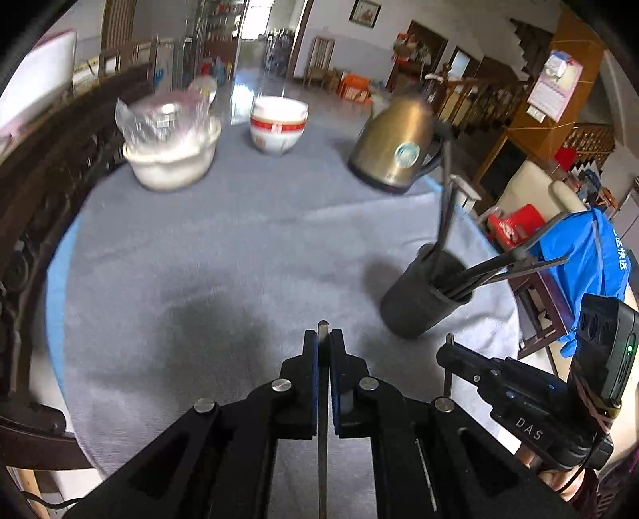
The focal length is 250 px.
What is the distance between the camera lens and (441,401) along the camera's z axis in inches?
2.70

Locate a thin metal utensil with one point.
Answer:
[322,418]

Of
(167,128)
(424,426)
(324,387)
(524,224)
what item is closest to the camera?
(424,426)

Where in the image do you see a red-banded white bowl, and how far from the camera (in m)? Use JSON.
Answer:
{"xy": [277, 123], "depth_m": 0.401}

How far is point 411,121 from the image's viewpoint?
1.227ft

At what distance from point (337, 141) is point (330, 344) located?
0.629 metres

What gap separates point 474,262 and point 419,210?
0.532ft

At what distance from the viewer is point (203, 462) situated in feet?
0.156

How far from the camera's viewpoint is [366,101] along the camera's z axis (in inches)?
131.23

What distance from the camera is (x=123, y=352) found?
19.6cm

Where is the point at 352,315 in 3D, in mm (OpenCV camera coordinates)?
(42, 51, 299)

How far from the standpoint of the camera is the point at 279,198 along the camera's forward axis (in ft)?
1.296

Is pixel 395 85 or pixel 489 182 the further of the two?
pixel 395 85

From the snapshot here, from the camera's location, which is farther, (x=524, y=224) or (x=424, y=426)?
(x=524, y=224)

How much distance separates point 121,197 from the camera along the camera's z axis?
0.315 metres

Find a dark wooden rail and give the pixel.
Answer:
(48, 191)

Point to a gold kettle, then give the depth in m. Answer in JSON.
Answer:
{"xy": [395, 143], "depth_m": 0.404}

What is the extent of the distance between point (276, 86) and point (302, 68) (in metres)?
0.685

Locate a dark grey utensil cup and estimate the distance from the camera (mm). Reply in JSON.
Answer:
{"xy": [423, 295], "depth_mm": 234}

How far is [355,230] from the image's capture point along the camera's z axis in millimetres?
391

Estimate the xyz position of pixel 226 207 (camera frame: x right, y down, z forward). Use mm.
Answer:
(-145, -104, 355)

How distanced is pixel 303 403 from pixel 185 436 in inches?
1.64
